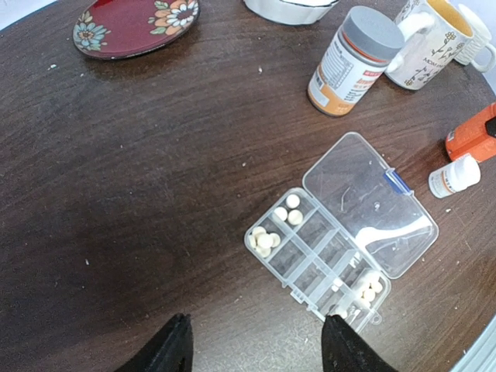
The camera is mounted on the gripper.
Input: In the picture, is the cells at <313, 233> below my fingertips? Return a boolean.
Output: False
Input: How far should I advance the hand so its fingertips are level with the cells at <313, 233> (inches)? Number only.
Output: 4.8
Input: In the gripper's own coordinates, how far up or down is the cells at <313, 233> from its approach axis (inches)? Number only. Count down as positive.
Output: 1.3
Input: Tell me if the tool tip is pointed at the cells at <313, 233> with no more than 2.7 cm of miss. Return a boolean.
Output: False
